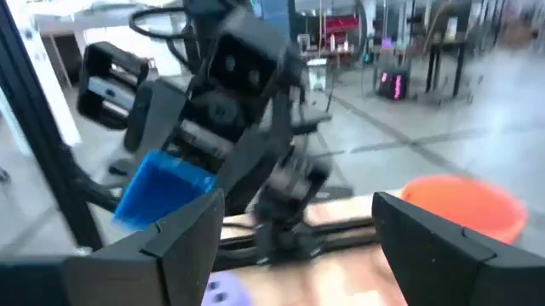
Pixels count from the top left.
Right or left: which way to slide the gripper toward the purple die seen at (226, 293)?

left

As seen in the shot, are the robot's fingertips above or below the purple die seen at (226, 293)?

above

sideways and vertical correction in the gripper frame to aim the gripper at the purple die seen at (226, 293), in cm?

left by 8.0, down by 28.5

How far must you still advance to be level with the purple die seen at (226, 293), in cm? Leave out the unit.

21.7

